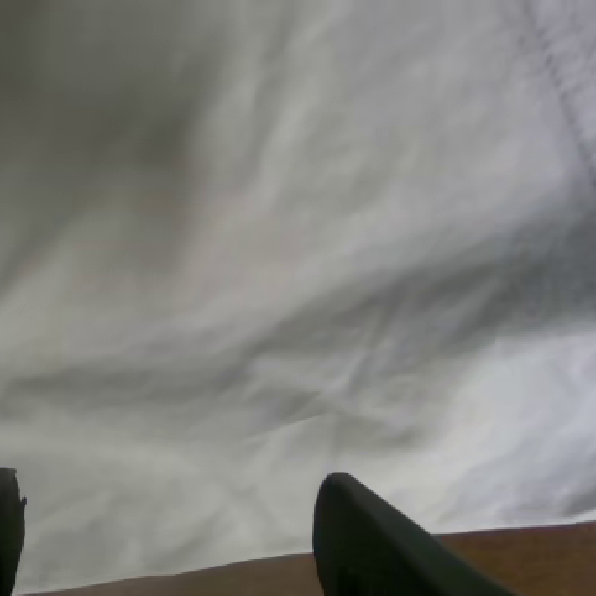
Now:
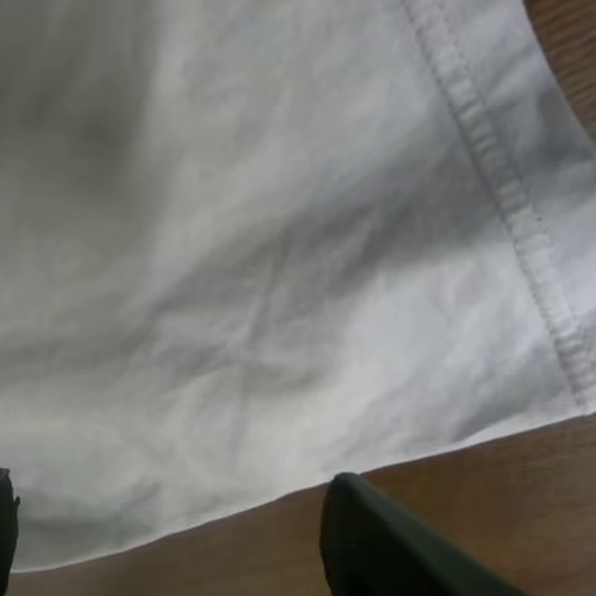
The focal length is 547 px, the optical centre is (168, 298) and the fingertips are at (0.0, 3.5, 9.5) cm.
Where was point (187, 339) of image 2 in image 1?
[281, 383]
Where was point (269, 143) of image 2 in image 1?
[388, 196]
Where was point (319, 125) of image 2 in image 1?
[444, 182]
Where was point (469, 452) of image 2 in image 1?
[578, 528]
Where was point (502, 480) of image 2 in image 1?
out of view
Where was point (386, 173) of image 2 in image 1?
[514, 235]
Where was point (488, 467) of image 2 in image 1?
out of view
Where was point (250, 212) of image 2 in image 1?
[361, 262]
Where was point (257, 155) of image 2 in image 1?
[374, 207]
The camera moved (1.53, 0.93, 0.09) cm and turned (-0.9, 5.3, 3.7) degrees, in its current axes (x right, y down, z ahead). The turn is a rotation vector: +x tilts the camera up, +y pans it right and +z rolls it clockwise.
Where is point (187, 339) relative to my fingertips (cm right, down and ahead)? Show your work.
Match in image 1: (281, 383)
Lens distortion: small
Without the rotation = (281, 383) rotated by (0.9, -5.3, -3.7) degrees = (234, 367)
Disparity in x = 234 − 187 = 47 px
Pixels from centre = 234 − 168 = 66 px
Depth = (focal length × move right − pixels from centre × move ahead) ÷ disparity = (547 × 1.53 − 66 × 0.09) ÷ 47 = (836.91 − 5.94) ÷ 47 = 830.97 ÷ 47 = 17.7 cm
Right of the camera = (x − centre x) × depth ÷ focal length = (187 − 168) × 17.7 ÷ 547 = 0.6 cm
Down from the camera = (y − centre y) × depth ÷ focal length = (339 − 298) × 17.7 ÷ 547 = 1.3 cm
From the fingertips = (right, down, depth) − fingertips = (0.6, 1.3, 17.7) − (0.0, 3.5, 9.5) = (0.6, -2.2, 8.2) cm
Is that point where the fingertips would close? no
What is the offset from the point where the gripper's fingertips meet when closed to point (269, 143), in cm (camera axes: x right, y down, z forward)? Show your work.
Match in image 1: (388, 196)
Lens distortion: small
Without the rotation = (388, 196) rotated by (0.9, -5.3, -3.7) degrees = (325, 178)
Disparity in x = 325 − 269 = 56 px
Pixels from centre = 325 − 168 = 157 px
Depth = (focal length × move right − pixels from centre × move ahead) ÷ disparity = (547 × 1.53 − 157 × 0.09) ÷ 56 = (836.91 − 14.13) ÷ 56 = 822.78 ÷ 56 = 14.7 cm
Right of the camera = (x − centre x) × depth ÷ focal length = (269 − 168) × 14.7 ÷ 547 = 2.7 cm
Down from the camera = (y − centre y) × depth ÷ focal length = (143 − 298) × 14.7 ÷ 547 = -4.2 cm
From the fingertips = (right, down, depth) − fingertips = (2.7, -4.2, 14.7) − (0.0, 3.5, 9.5) = (2.7, -7.7, 5.2) cm
Is that point where the fingertips would close? no
